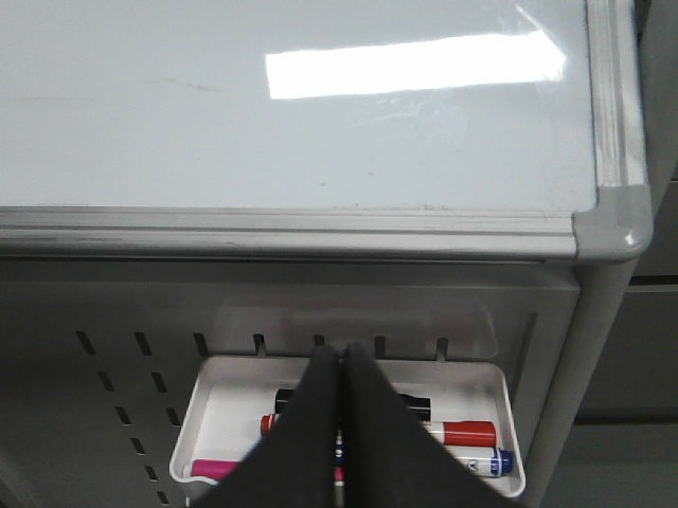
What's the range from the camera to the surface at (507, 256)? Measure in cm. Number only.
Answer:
22.2
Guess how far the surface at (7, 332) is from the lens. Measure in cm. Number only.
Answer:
34.1
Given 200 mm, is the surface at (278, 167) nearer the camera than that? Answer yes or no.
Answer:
no
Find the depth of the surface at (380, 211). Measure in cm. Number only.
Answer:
23.0
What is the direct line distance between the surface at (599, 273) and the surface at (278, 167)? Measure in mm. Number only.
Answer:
172
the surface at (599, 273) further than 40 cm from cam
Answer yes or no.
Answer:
no
